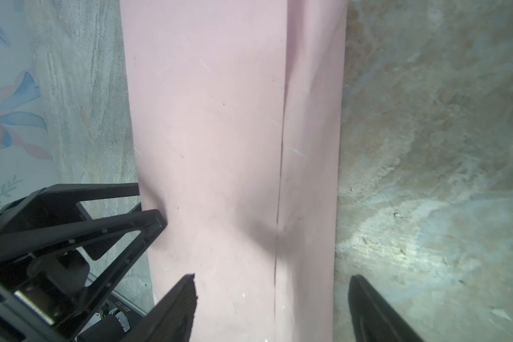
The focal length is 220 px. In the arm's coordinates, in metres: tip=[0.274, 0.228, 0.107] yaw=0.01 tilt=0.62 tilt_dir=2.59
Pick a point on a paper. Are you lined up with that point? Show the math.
Paper: pixel (234, 42)
Going straight down, the gripper lands at: (328, 217)
Error right in the image ≈ -0.027 m
Error up in the image ≈ 0.102 m
Image right, in the arm's axes = (cos(yaw), sin(yaw)) = (cos(0.01), sin(0.01)) = (1.000, 0.010)
Image up, in the arm's axes = (-sin(yaw), cos(yaw)) = (-0.010, 1.000)
Move = error right × image right + error up × image up = -0.027 × (1.000, 0.010) + 0.102 × (-0.010, 1.000) = (-0.028, 0.102) m
Target = tip + move = (0.274, 0.228) + (-0.028, 0.102) = (0.246, 0.330) m
Length of the move = √((-0.028)² + 0.102²) = 0.106 m
Lined up (within 0.02 m)? 0.106 ≥ 0.02, so no
